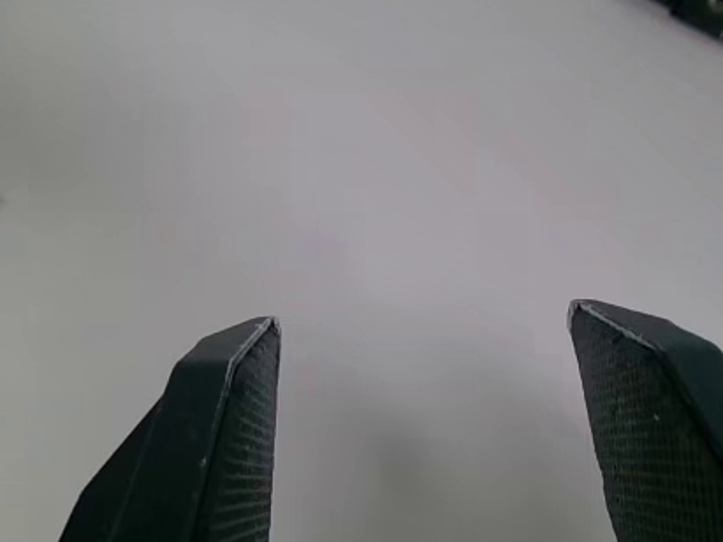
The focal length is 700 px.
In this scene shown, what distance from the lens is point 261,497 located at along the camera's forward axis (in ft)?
0.267

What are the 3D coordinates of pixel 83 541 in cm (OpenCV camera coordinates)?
(-2.5, 2.4, 6.0)

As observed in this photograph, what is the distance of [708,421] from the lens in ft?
0.214

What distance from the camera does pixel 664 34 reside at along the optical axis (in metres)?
0.398

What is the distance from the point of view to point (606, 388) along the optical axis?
0.293ft

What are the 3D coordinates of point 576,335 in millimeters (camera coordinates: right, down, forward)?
(32, 9, 102)

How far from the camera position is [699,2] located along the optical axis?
390 millimetres

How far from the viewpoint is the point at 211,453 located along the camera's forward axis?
0.064 metres

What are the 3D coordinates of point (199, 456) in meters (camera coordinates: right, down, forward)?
(-0.015, 0.017, 0.064)

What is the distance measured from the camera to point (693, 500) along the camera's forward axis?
2.57 inches

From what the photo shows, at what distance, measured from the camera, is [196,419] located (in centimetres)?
6.8

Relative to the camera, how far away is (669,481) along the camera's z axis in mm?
70
